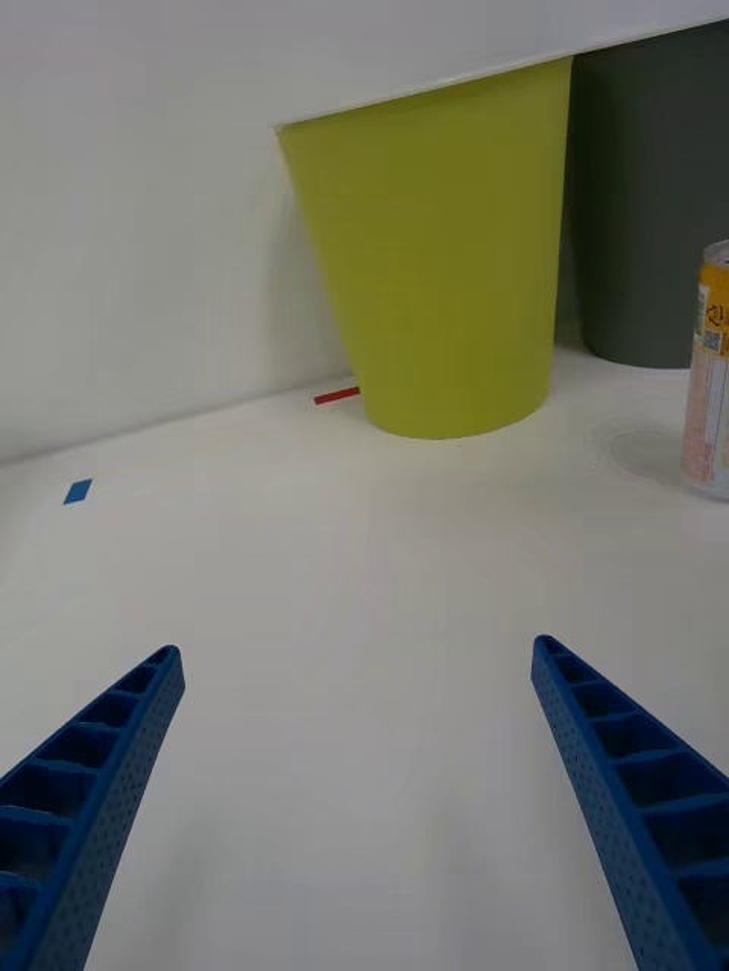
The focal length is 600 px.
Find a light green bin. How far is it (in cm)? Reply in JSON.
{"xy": [441, 260], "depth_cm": 37.9}
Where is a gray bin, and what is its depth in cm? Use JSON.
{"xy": [655, 199], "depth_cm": 41.5}
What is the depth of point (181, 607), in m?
0.346
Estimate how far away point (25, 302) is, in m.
0.520
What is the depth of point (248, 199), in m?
0.508
